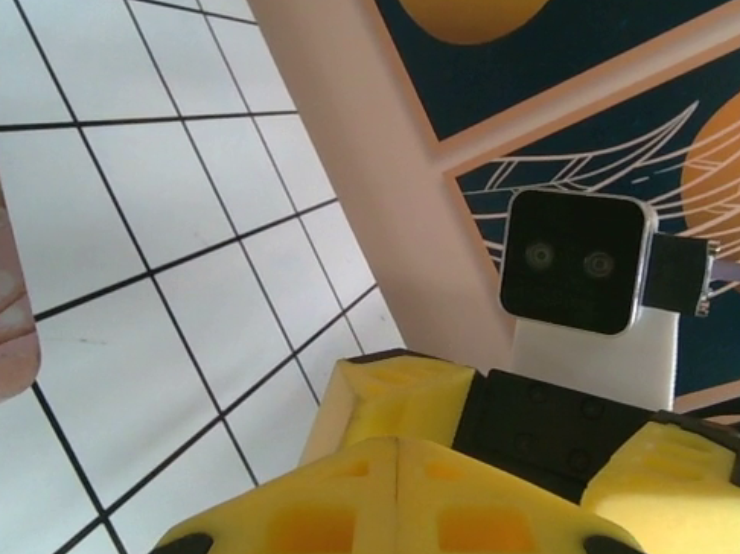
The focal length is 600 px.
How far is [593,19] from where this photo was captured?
563 mm

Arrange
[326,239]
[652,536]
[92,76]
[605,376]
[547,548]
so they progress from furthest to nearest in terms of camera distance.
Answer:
[326,239] → [92,76] → [605,376] → [652,536] → [547,548]

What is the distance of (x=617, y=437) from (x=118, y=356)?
26.7 cm

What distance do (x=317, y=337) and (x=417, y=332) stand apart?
22.1 cm

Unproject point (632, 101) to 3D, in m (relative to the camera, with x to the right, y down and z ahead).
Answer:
(0.257, -0.172, 0.571)

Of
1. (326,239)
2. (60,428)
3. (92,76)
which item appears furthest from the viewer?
(326,239)

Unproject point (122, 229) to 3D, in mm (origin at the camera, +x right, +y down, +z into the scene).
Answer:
(-150, -29, 369)

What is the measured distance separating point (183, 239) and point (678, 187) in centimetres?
46.5

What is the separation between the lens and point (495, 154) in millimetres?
630

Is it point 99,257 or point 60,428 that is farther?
point 99,257

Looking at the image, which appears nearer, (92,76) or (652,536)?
(652,536)

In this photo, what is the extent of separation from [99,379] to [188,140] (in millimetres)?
205

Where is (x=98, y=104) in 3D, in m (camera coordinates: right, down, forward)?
(-0.175, -0.111, 0.386)

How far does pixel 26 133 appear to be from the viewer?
0.332m

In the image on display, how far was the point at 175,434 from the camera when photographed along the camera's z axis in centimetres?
35.2

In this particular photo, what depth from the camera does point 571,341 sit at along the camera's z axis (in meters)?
0.185

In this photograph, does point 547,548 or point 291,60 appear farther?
point 291,60

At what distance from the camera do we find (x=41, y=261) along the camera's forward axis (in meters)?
0.315

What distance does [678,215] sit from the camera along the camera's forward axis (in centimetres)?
58.5

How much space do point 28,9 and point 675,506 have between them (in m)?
0.418

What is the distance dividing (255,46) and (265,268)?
0.254m

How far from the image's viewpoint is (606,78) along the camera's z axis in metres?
0.573

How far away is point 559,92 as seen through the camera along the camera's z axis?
1.942ft
